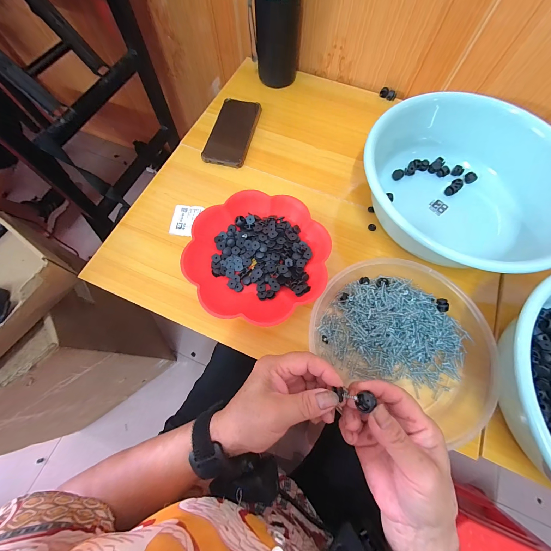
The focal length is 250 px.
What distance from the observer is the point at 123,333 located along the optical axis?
1.959 feet

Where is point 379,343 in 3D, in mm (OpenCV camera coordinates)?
(137, 91, 333)

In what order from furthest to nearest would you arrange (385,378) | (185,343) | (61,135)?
(185,343) → (61,135) → (385,378)

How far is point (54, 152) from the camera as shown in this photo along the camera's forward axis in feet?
1.705

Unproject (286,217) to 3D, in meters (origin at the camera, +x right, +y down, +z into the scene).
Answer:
(0.018, -0.091, 0.399)

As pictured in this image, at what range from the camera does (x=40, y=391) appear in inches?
16.46

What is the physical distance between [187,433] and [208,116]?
0.549m

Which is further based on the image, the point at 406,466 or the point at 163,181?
the point at 163,181

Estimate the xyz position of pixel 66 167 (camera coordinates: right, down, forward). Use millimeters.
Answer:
(-465, -240, 560)

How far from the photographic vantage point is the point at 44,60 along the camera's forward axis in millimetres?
483

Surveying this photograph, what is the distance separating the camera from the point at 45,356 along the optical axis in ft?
1.198

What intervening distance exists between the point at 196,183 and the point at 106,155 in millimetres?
1001

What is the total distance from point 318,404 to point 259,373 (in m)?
0.058

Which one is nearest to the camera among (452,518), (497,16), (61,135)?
(452,518)

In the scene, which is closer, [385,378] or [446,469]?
[446,469]

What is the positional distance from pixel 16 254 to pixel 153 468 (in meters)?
0.427

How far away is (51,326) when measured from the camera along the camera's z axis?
392 mm

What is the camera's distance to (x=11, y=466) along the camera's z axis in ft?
2.201

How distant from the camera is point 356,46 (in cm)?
49.7

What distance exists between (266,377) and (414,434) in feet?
0.459

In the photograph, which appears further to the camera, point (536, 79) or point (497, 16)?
point (536, 79)

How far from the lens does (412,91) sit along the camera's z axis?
0.525m

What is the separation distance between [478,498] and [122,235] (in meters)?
1.074
